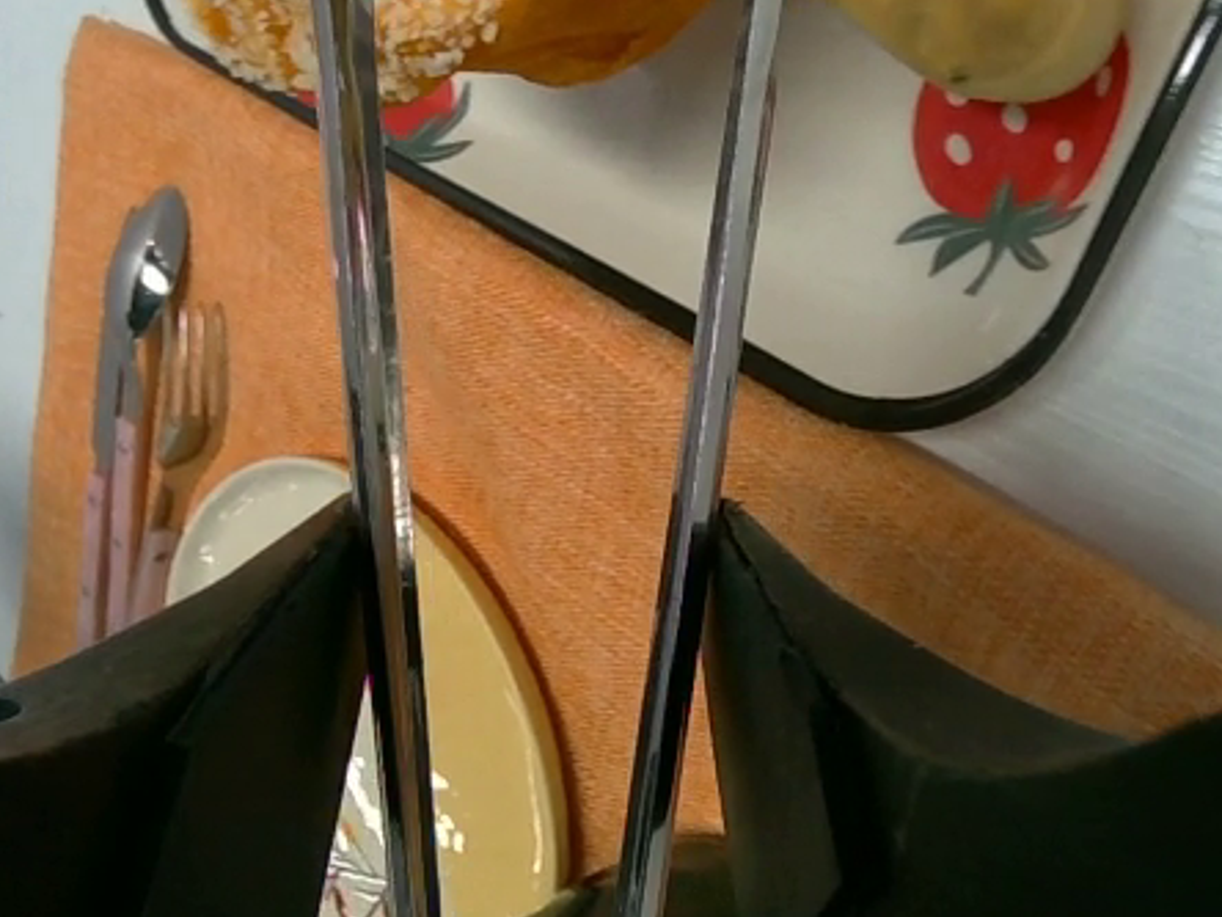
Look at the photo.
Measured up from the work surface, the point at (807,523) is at 2 cm.
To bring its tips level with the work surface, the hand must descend 12 cm.
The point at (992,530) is 2 cm above the work surface.
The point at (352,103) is 14 cm above the work surface.
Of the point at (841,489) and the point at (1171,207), the point at (1171,207) is lower.
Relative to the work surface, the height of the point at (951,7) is 4 cm.
